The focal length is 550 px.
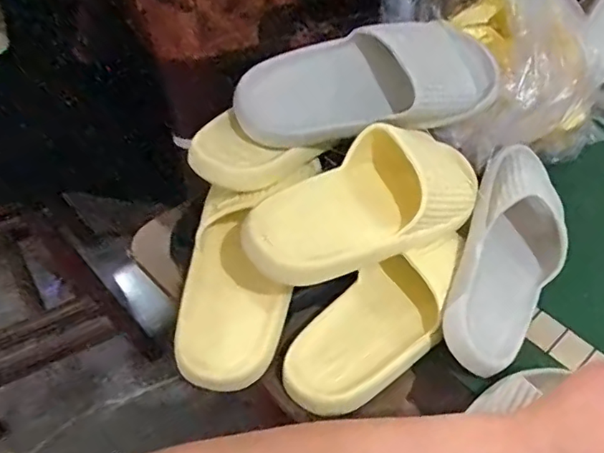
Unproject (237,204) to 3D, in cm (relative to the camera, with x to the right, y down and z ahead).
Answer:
(-5.7, -1.9, 52.6)

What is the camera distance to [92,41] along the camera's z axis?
0.71 meters

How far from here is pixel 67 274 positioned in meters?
1.28

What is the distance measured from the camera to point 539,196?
0.51 m

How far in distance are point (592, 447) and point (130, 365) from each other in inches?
36.89

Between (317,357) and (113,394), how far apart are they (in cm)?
76.6

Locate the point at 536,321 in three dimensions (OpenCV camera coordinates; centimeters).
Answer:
(23.4, 9.5, 52.6)

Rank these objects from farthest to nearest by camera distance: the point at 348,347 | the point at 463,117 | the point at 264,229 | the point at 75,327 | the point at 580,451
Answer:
the point at 75,327
the point at 463,117
the point at 348,347
the point at 264,229
the point at 580,451

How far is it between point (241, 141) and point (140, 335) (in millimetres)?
650

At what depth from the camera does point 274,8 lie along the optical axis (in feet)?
2.03

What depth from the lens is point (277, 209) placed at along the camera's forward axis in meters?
0.47

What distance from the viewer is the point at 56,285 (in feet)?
4.24

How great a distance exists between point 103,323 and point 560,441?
86.1cm

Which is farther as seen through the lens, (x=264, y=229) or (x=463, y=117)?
(x=463, y=117)

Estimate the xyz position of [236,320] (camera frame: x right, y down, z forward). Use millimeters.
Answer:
(-56, 83, 501)

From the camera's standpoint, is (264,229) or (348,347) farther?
(348,347)

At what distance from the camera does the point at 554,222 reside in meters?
0.51

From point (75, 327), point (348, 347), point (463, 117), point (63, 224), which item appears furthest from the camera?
point (63, 224)

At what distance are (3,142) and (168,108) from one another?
0.25 meters

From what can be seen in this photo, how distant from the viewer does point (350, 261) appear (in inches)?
18.49

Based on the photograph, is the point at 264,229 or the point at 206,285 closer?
the point at 264,229

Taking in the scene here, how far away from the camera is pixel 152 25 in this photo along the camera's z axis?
0.63 metres

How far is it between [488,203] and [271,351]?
0.25m
